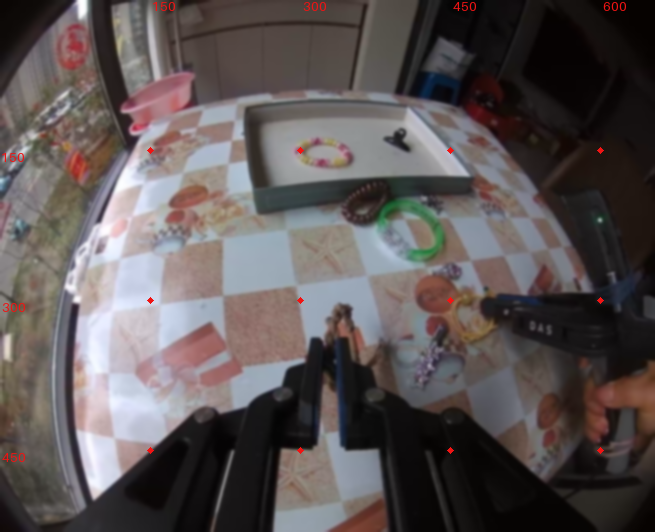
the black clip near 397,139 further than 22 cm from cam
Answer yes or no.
yes
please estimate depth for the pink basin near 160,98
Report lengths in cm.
65.8 cm
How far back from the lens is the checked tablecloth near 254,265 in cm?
22.8 cm
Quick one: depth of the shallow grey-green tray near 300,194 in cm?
24.7 cm
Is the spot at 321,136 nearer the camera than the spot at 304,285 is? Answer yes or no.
no
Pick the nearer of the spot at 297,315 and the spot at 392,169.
the spot at 297,315
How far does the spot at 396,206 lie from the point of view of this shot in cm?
27.1 cm
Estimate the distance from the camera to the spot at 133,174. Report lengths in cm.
27.4 cm
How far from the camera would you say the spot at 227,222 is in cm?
24.8 cm
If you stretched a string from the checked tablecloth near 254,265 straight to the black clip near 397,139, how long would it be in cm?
28.0 cm
